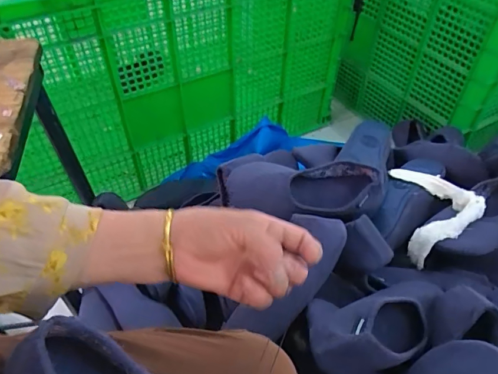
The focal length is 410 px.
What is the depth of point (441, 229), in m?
0.631
